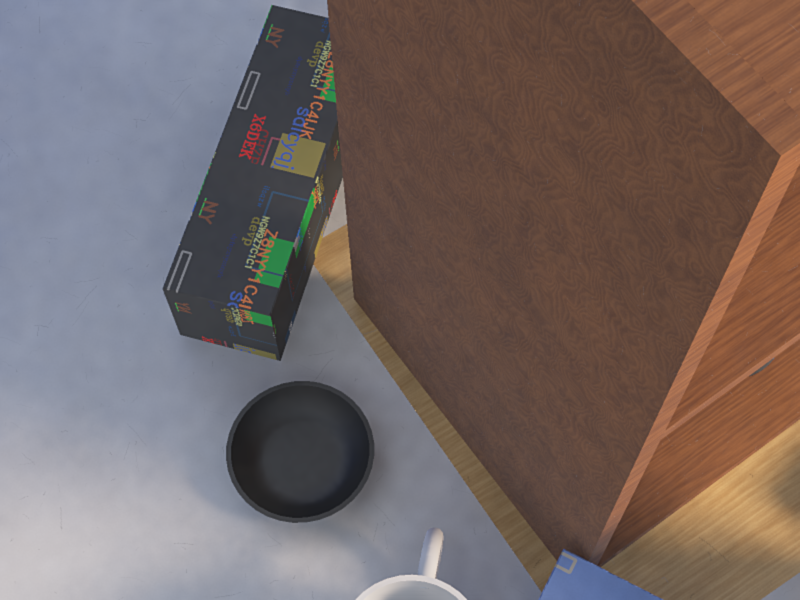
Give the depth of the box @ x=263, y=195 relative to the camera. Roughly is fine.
86 cm

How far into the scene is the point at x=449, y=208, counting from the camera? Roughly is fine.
64 cm

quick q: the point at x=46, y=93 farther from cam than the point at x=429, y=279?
yes

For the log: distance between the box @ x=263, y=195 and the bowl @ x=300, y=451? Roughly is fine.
16 cm

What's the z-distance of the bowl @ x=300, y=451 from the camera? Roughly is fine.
87 cm

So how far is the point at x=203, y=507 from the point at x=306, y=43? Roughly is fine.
30 cm

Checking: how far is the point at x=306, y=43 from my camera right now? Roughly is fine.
91 cm

